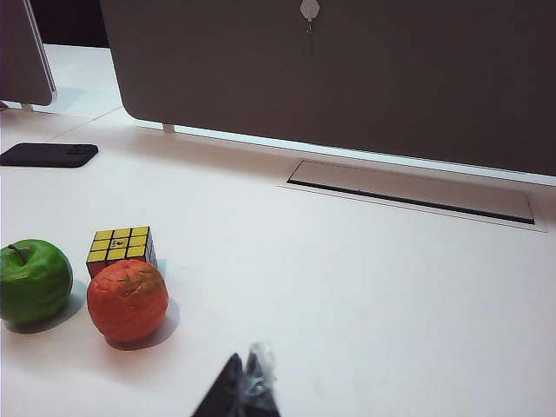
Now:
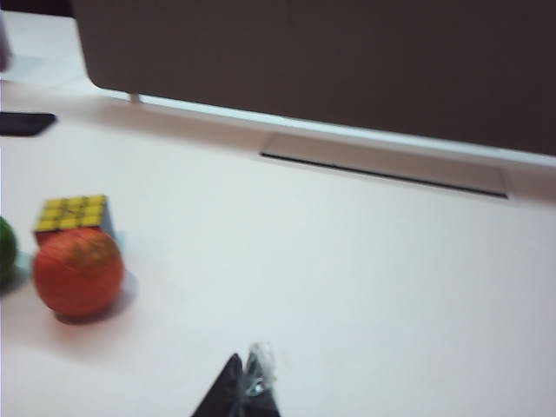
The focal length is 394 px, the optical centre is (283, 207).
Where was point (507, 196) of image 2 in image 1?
[534, 222]
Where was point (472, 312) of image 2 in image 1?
[497, 340]
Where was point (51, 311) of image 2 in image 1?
[105, 337]
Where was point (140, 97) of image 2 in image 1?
[173, 127]
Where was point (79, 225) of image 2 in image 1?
[125, 255]
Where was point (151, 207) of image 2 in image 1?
[188, 235]
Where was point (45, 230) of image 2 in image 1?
[95, 260]
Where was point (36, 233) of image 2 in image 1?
[86, 263]
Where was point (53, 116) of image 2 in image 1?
[94, 147]
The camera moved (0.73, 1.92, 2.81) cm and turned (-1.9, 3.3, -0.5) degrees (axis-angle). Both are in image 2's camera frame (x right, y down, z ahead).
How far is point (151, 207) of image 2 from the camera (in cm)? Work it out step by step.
Match in image 1: (188, 235)
Lens distortion: small
With the camera's turn undone = (188, 235) rotated by (1.9, -3.3, 0.5) degrees = (164, 221)
Disparity in y = 221 - 207 = 14 px
Pixels from centre = 221 - 207 = 14 px
Depth = (focal length × move down - pixels from centre × move ahead) / disparity = (394 × 1.92 - 14 × 2.81) / 14 = (756.48 - 39.34) / 14 = 717.14 / 14 = 51.2 cm
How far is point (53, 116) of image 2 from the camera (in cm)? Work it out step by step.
Match in image 1: (94, 147)
Lens distortion: small
With the camera's turn undone = (94, 147) rotated by (1.9, -3.3, 0.5) degrees = (65, 130)
Disparity in y = 130 - 116 = 14 px
Pixels from centre = 130 - 207 = -77 px
Depth = (focal length × move down - pixels from centre × move ahead) / disparity = (394 × 1.92 - (-77) × 2.81) / 14 = (756.48 - (-216.37)) / 14 = 972.85 / 14 = 69.5 cm
